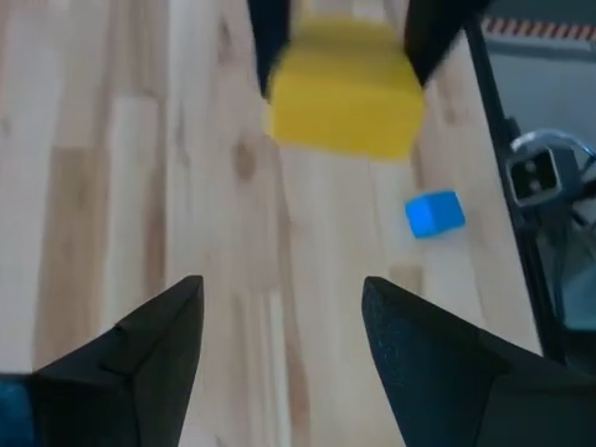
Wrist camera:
Prompt: Could you tell me the side and height adjustment to line the gripper up with the yellow block? Round it.
Response: Move 1 cm right and 5 cm up.

